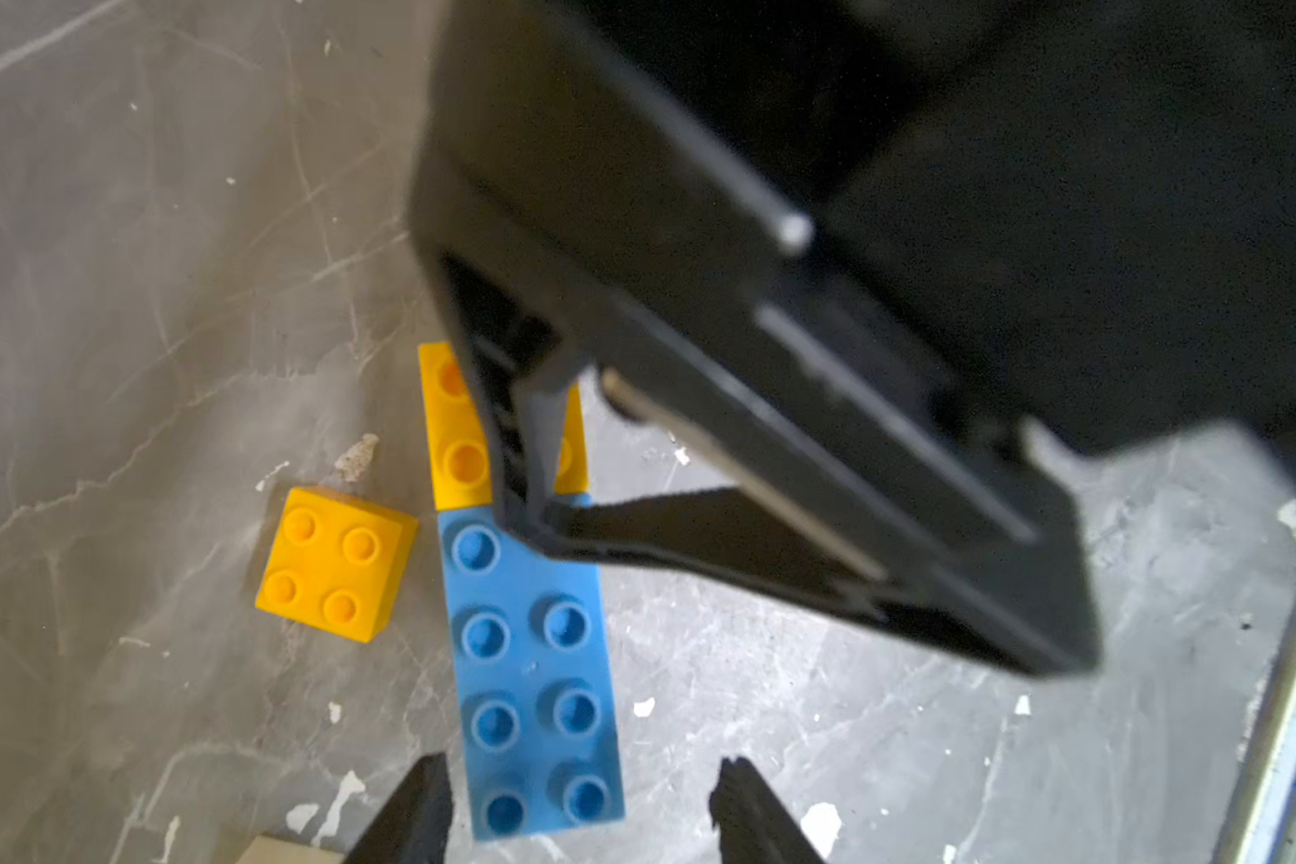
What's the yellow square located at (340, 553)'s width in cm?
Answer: About 3.4 centimetres.
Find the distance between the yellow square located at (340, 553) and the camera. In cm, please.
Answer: About 14.7 centimetres.
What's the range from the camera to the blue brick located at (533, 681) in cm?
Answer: About 10.9 centimetres.
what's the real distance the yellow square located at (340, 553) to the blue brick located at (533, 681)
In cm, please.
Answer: About 6.9 centimetres.
